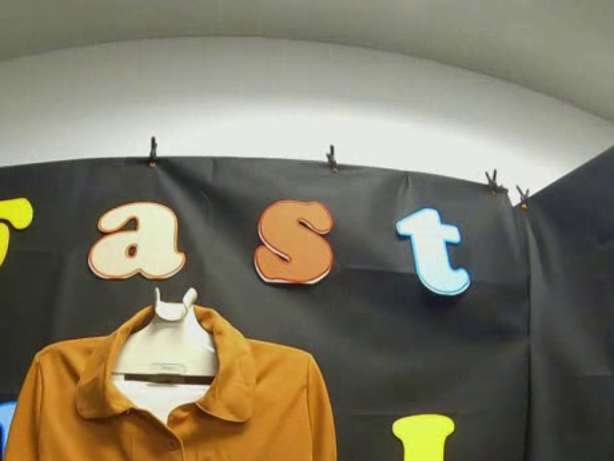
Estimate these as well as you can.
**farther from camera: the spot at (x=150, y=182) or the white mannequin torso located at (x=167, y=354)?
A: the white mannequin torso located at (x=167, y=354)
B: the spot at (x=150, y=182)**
B

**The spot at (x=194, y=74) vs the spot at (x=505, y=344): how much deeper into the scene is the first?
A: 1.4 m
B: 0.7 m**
B

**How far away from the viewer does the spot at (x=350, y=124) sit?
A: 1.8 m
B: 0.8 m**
A

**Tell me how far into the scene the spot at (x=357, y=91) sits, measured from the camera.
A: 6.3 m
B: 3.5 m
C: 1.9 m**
C

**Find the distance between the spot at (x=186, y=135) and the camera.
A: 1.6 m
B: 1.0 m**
A

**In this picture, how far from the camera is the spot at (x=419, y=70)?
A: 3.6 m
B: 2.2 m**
B

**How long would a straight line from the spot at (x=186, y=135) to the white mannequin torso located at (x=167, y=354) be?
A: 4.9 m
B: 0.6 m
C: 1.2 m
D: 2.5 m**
C

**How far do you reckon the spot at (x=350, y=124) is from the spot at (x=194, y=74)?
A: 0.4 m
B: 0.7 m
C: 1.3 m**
B

